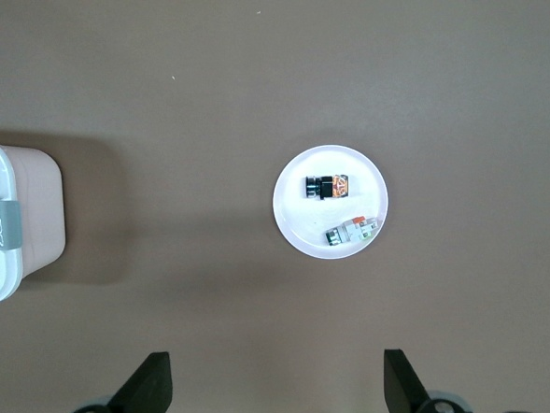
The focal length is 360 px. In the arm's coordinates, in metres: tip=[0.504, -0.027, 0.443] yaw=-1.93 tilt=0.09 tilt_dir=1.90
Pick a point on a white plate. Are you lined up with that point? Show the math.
White plate: pixel (308, 224)
Going straight down, the gripper lands at: (310, 215)
Offset right in the picture ≈ -0.003 m
Offset up in the picture ≈ -0.015 m
Picture right, in the arm's axes = (cos(yaw), sin(yaw)) = (cos(-1.93), sin(-1.93)) = (-0.352, -0.936)
Picture up, in the arm's axes = (-sin(yaw), cos(yaw)) = (0.936, -0.352)
Move = offset right × picture right + offset up × picture up = -0.003 × (-0.352, -0.936) + (-0.015) × (0.936, -0.352) = (-0.013, 0.008) m
New position = tip + move = (0.504, -0.027) + (-0.013, 0.008) = (0.491, -0.019) m
Distance to move = √((-0.013)² + 0.008²) = 0.015 m
Lined up (within 0.02 m)? 0.015 < 0.02, so yes
